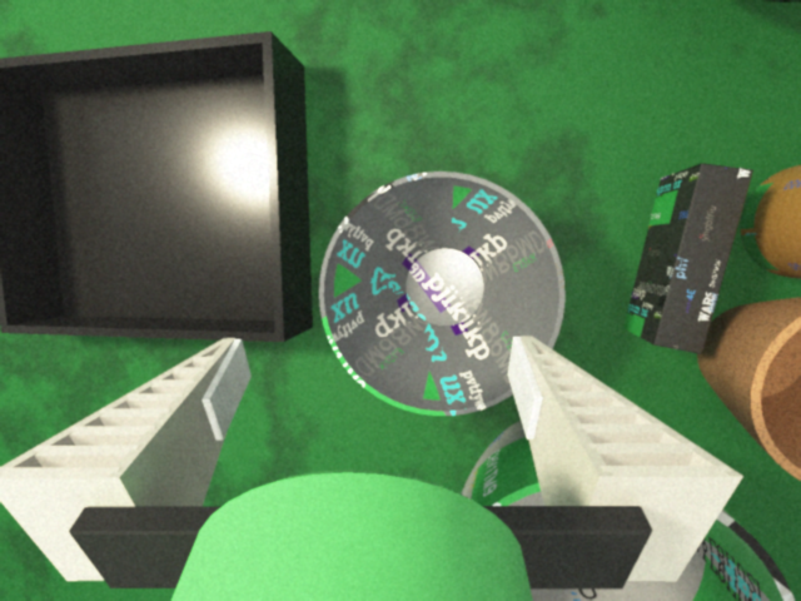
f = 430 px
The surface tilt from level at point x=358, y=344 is 63°.
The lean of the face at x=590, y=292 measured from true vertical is 90°.
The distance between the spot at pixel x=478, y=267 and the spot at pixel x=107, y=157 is 11.4 in.
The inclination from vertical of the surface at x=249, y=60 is 0°.
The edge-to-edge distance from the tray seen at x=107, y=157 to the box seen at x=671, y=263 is 8.5 in.
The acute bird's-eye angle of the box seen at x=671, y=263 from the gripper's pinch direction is 80°.
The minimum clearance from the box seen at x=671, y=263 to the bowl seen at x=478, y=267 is 2.2 in.
